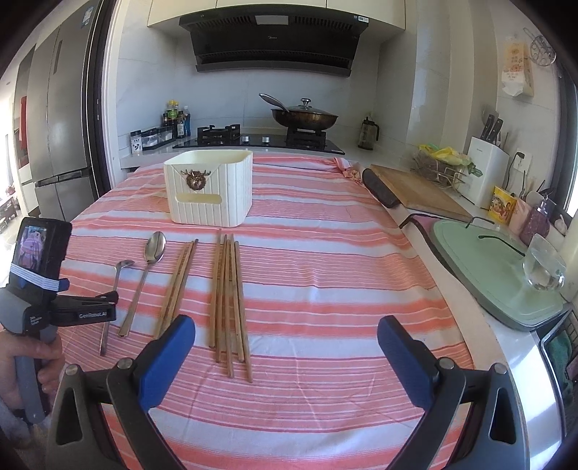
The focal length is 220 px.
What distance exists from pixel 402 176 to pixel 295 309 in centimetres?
55.8

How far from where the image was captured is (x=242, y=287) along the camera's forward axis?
28.6 centimetres

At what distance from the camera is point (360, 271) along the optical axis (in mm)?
331

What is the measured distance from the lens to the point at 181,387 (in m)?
0.166

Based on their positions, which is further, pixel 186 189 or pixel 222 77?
pixel 222 77

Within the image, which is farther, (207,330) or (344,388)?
(207,330)

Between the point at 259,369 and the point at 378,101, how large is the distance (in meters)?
1.386

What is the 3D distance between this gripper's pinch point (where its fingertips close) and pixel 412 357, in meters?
0.077

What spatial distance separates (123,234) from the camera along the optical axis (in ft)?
1.195

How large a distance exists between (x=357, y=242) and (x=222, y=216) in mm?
254

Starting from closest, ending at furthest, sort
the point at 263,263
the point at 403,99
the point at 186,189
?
the point at 263,263 < the point at 186,189 < the point at 403,99

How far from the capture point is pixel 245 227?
0.413m

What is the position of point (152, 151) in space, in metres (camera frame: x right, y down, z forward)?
(-0.604, -0.448, 0.805)

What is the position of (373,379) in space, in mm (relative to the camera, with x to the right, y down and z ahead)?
(92, 135, 190)

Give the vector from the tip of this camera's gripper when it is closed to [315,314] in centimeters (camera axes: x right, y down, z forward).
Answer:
(3.6, 4.2, 13.3)

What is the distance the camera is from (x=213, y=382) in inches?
7.01

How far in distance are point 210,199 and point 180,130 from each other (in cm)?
105.6

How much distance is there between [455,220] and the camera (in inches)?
14.80

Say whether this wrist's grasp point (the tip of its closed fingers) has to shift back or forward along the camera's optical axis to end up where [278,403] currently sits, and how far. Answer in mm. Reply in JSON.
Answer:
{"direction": "forward", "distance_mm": 39}

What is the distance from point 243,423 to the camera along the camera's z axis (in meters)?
0.147

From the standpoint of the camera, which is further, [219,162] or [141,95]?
[141,95]

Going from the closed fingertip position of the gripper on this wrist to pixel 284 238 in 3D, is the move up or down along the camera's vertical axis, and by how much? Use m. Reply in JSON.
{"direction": "up", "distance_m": 0.057}

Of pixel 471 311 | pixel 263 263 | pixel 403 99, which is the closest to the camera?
pixel 471 311

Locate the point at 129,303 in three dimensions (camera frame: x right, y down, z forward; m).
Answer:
(-0.210, 0.072, 0.239)

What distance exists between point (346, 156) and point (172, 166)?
69.3 centimetres

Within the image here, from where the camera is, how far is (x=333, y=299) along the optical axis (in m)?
0.283

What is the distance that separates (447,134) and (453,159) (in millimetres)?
251
